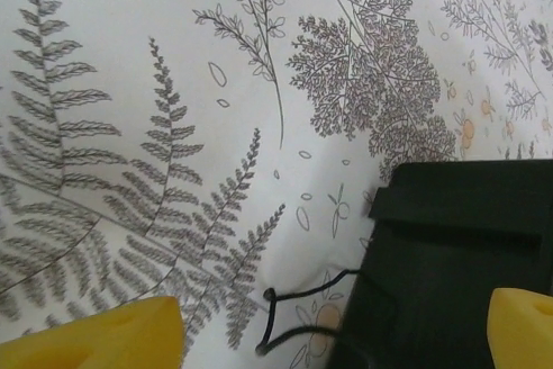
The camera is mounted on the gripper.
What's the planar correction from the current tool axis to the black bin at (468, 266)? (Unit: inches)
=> 1.8 inches to the right and 1.0 inches down
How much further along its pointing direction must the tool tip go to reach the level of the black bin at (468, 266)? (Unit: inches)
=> 1.7 inches
